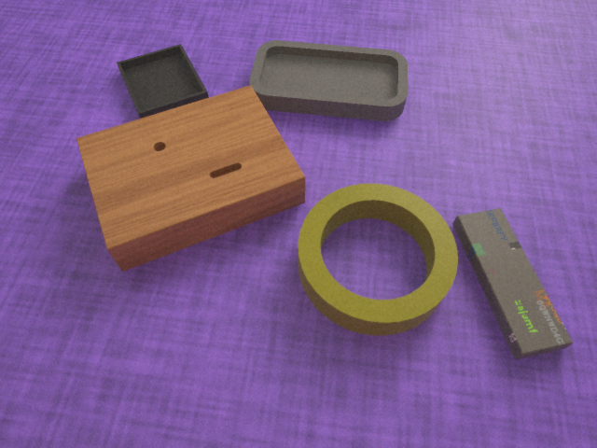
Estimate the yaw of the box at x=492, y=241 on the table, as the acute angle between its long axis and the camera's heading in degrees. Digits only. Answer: 12
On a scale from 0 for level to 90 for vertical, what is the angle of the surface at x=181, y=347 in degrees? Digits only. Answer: 0
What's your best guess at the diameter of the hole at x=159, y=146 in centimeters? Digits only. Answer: 0.9
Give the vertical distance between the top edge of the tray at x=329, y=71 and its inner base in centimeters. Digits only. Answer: 0.9
